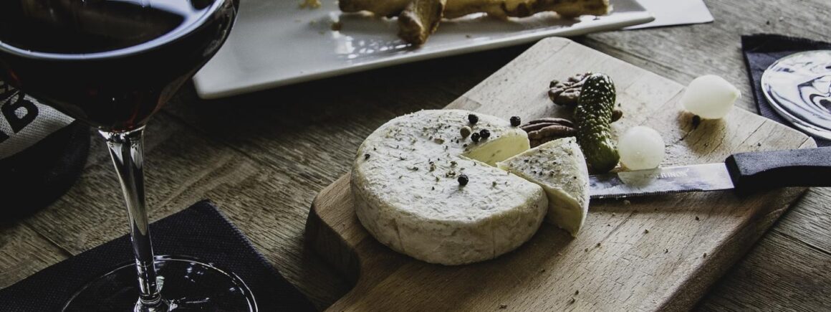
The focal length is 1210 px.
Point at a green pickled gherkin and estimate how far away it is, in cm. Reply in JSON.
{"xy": [597, 123], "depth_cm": 67.1}
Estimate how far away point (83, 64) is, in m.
0.46
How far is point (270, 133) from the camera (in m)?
0.72
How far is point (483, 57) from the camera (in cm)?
79.2
